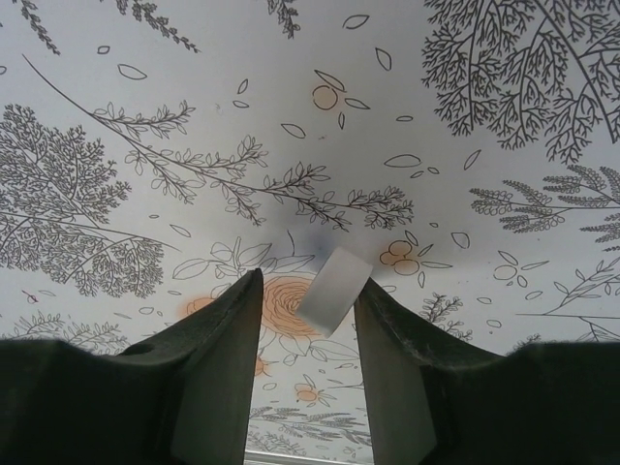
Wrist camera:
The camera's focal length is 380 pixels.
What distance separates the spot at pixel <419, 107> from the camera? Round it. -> 4 inches.
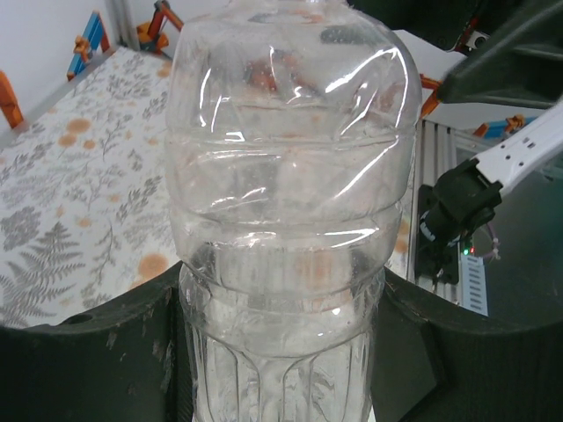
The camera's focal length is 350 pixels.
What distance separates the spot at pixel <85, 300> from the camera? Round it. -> 18 inches.
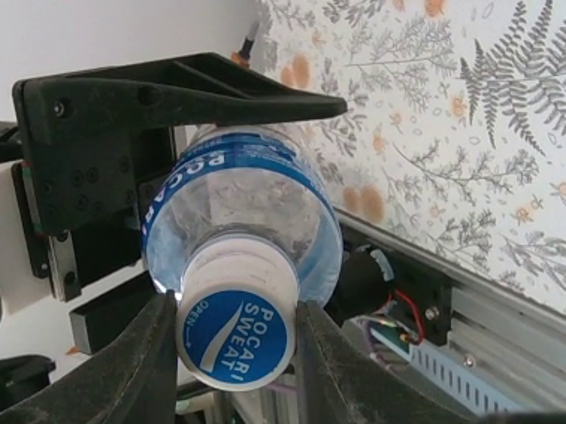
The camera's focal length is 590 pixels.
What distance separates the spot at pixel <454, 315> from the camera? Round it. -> 21 inches.
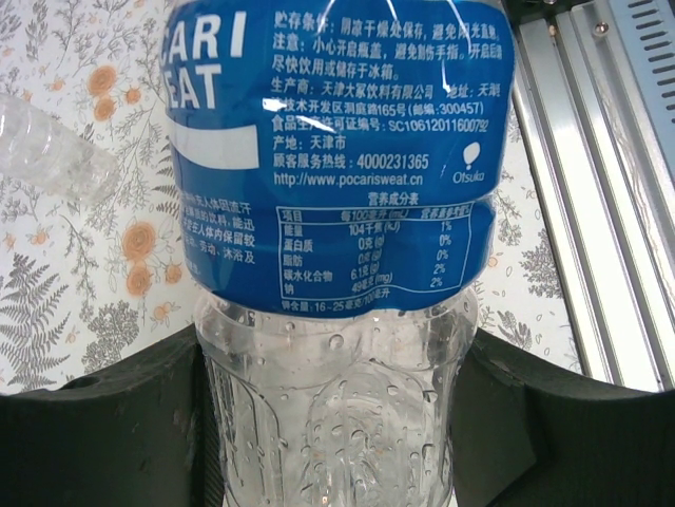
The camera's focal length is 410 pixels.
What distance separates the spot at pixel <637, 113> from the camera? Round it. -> 13 inches.
